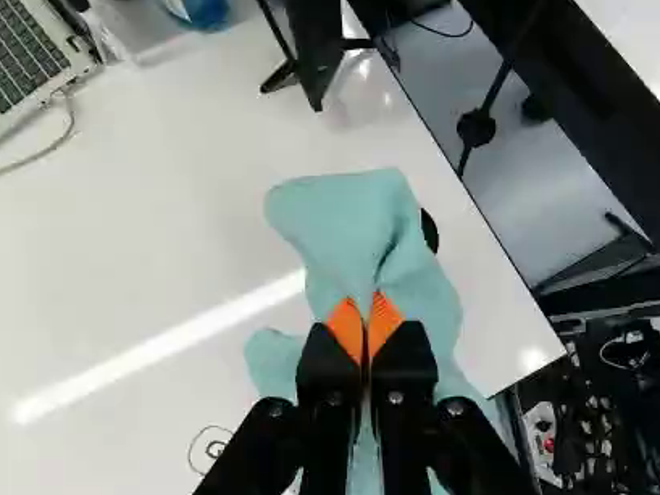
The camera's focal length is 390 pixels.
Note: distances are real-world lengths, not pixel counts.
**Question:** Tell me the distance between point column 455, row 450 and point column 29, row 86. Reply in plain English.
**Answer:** Just about 24.0 inches.

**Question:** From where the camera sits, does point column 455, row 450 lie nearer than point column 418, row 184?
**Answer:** Yes.

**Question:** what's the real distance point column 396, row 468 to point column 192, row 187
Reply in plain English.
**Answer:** Somewhere around 16.3 inches.

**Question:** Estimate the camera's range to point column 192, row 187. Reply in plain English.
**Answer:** Roughly 18.0 inches from the viewpoint.

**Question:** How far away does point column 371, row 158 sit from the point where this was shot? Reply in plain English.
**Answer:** Approximately 17.5 inches.

